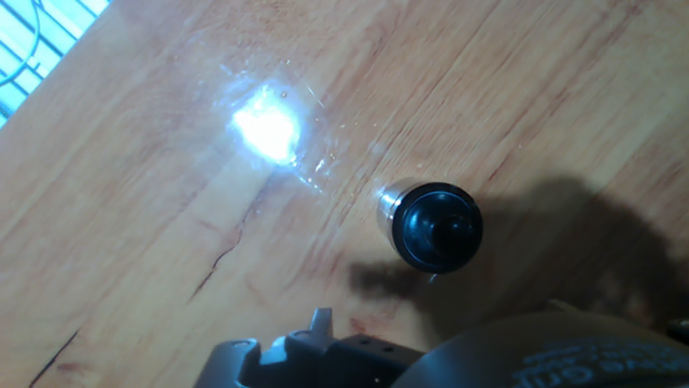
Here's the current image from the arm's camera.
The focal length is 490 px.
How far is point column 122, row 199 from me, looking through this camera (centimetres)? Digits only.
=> 43.9
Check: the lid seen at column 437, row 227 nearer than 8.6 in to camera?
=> no
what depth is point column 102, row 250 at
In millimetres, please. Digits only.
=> 441
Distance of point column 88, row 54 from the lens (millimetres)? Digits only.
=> 429
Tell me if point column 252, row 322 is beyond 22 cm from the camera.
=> yes
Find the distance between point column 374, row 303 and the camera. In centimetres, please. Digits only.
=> 45.7
